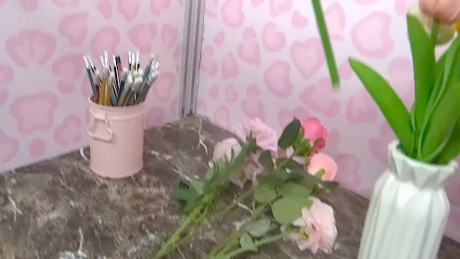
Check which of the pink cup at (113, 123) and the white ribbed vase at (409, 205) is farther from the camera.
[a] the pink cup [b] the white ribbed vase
[a] the pink cup
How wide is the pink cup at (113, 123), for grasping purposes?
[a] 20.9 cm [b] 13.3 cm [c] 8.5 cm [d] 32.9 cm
[c] 8.5 cm
